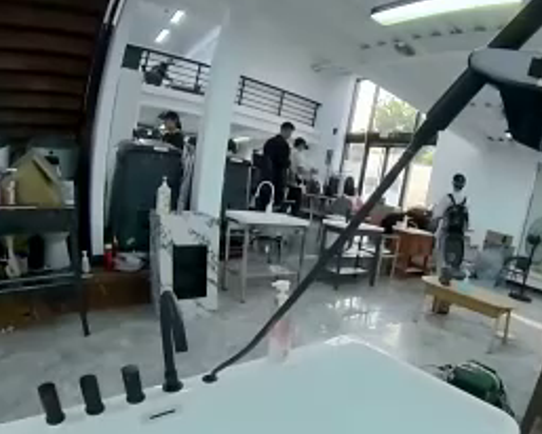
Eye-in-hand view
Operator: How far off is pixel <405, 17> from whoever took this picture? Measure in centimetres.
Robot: 229
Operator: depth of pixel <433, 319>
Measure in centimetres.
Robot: 295
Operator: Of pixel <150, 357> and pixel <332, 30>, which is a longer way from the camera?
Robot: pixel <332, 30>
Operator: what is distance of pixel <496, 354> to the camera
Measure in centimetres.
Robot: 210
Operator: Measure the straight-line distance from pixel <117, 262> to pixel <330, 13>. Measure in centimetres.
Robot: 304
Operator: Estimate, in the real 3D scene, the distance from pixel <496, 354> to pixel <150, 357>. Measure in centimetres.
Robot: 275
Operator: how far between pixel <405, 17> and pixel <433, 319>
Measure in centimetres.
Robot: 287
